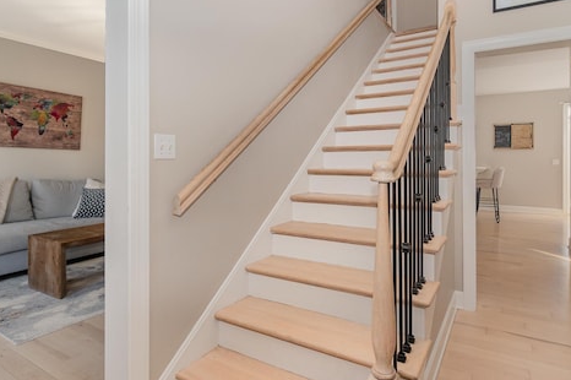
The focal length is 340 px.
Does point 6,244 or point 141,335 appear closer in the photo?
point 141,335

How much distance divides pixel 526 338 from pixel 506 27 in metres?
2.20

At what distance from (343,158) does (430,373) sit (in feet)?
5.05

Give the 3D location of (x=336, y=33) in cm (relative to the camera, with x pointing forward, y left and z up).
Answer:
(299, -47, 142)

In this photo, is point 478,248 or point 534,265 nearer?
point 534,265

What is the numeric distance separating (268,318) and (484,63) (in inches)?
205

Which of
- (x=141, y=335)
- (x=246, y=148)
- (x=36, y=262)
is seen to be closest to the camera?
(x=141, y=335)

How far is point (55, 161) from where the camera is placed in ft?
15.9

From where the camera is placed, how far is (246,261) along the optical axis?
2.05m

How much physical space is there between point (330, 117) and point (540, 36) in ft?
5.37

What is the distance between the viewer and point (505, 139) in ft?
24.2

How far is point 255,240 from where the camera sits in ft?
6.96

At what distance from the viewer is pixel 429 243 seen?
5.69ft

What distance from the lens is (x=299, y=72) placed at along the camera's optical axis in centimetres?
249

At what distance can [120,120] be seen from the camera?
4.71 ft

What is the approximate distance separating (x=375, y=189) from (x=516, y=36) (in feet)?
5.15

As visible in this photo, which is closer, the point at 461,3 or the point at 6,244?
the point at 461,3

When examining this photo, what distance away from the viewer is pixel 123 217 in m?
1.46

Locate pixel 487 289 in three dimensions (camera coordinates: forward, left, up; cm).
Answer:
(298, -181, -89)

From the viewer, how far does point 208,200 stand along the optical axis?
1811 millimetres

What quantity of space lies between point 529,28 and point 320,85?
5.19ft

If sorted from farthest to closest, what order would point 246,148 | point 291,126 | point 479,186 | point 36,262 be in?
point 479,186, point 36,262, point 291,126, point 246,148

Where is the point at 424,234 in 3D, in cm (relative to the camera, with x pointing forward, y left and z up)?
(172, -72, -23)
